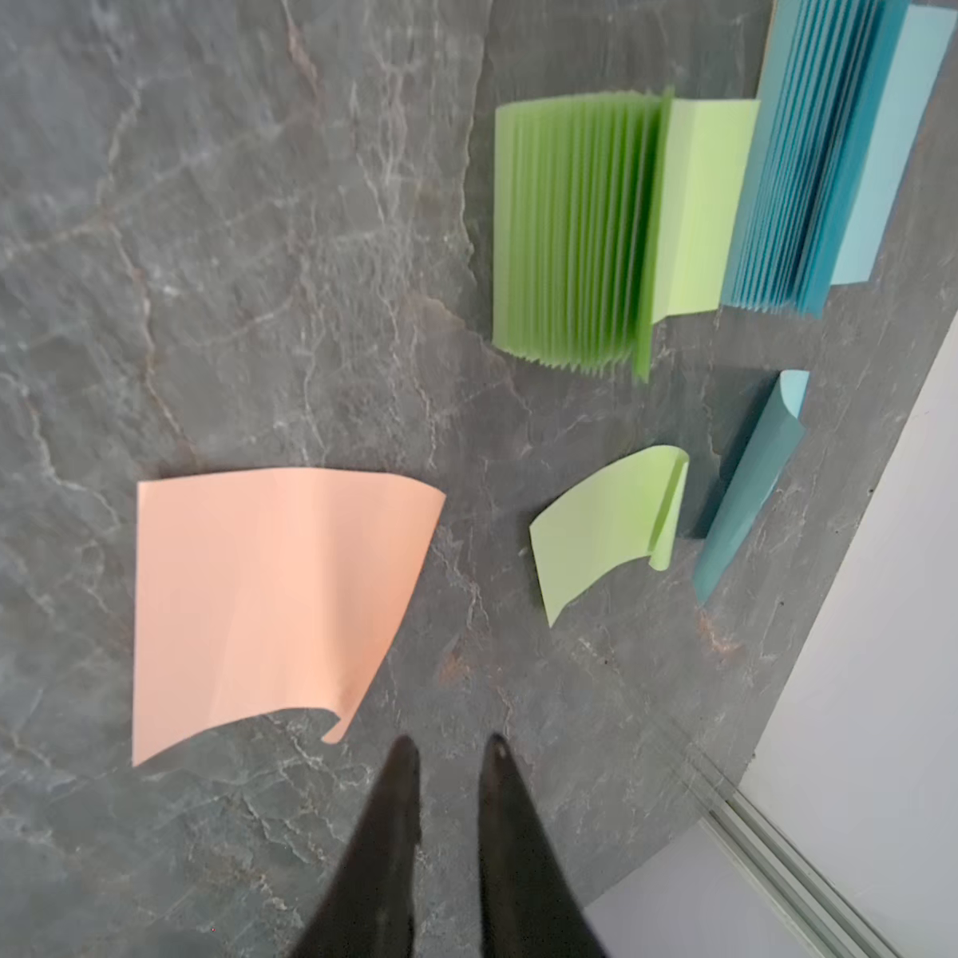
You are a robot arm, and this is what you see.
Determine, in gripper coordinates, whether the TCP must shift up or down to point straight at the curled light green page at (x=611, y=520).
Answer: down
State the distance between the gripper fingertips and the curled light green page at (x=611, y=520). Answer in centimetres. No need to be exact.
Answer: 13 centimeters
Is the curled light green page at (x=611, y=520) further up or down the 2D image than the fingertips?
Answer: up
